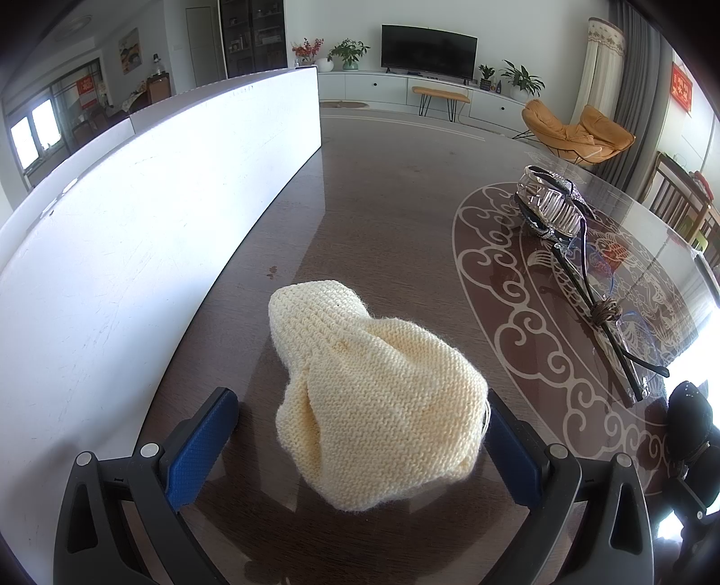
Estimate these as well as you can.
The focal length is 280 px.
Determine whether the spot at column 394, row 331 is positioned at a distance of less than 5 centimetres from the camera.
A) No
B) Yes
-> A
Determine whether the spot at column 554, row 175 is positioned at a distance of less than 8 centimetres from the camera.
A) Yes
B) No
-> B
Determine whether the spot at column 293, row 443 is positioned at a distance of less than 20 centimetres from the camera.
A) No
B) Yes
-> B
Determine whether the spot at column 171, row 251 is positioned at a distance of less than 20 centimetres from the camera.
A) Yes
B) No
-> A
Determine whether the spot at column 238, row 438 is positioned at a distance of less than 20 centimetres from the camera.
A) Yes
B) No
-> A
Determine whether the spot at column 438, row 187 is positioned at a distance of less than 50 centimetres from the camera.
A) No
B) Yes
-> B
